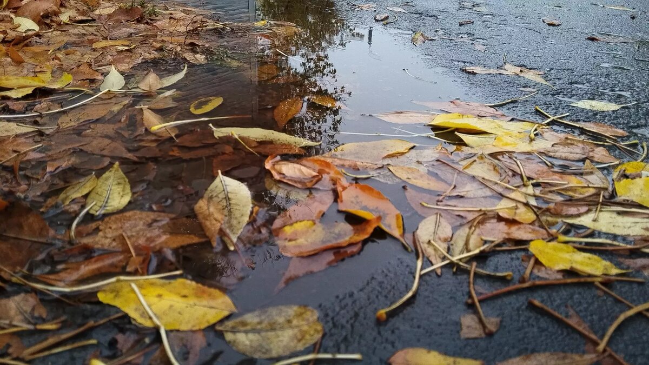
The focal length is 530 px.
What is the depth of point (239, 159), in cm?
44.8
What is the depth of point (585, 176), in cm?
44.0
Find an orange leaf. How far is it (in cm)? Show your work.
Location: (321, 236)
Edges: (277, 243), (378, 225)
Apparent size = √((378 - 277)² + (243 - 225)²) = 103 px
True size ≈ 7.0 cm
Depth = focal length × true size / apparent size = 530 × 7.0 / 103 = 36.0 cm
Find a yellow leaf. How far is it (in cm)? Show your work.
Location: (171, 303)
Edges: (97, 294), (236, 310)
Apparent size = √((236 - 97)² + (310 - 294)²) = 140 px
True size ≈ 8.2 cm
Depth = focal length × true size / apparent size = 530 × 8.2 / 140 = 31.0 cm
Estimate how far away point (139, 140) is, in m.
0.472
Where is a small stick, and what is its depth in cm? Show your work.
Location: (552, 283)
Edges: (467, 300), (643, 280)
Apparent size = √((643 - 467)² + (300 - 280)²) = 177 px
True size ≈ 11.1 cm
Depth = focal length × true size / apparent size = 530 × 11.1 / 177 = 33.2 cm
